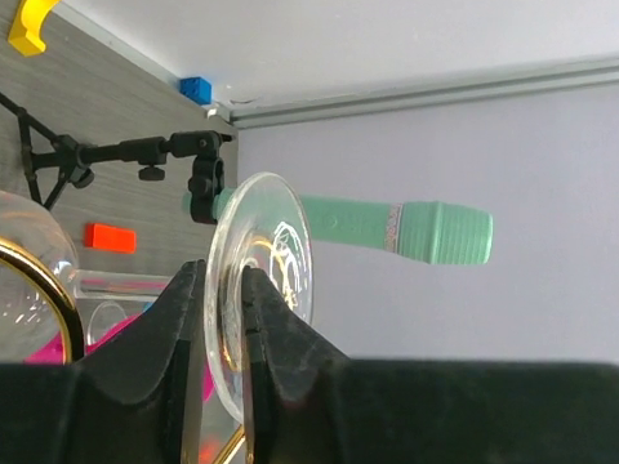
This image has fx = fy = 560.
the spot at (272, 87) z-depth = 87cm.
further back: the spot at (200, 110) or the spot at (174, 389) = The spot at (200, 110).
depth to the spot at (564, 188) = 84cm.
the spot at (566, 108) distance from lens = 85cm.
